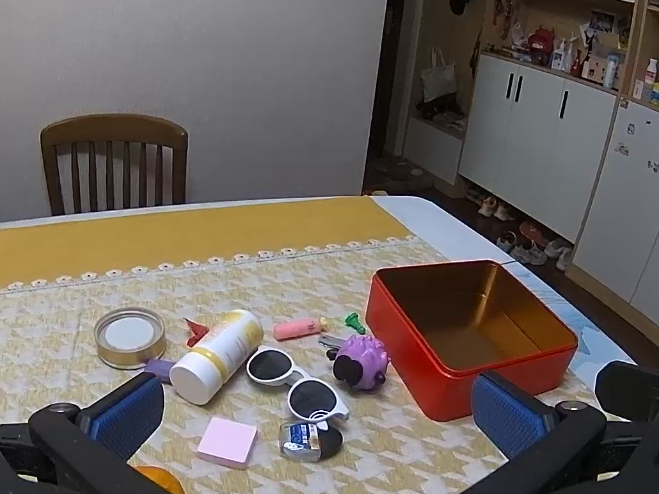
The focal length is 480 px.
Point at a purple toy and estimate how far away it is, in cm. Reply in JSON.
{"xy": [361, 362], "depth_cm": 44.5}
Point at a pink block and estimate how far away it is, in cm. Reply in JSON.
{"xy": [226, 443], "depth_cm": 37.6}
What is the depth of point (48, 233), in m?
0.658
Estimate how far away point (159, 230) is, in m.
0.705
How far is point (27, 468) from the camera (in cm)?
8.2
